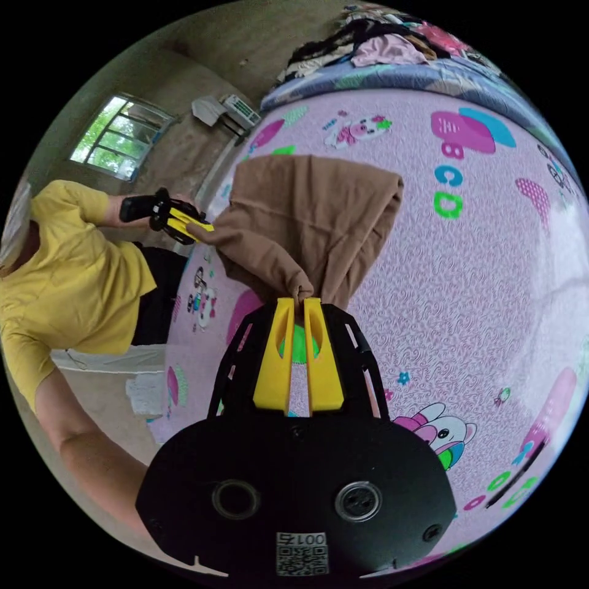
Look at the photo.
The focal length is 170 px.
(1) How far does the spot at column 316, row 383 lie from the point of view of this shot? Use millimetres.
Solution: Roughly 66 millimetres
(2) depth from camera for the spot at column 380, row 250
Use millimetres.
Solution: Roughly 163 millimetres
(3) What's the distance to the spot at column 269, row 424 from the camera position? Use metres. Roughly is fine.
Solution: Roughly 0.05 metres
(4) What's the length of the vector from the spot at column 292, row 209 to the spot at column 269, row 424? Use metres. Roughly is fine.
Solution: Roughly 0.21 metres
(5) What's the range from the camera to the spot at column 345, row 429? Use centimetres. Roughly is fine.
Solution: Roughly 4 centimetres
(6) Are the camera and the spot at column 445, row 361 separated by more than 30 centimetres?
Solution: No
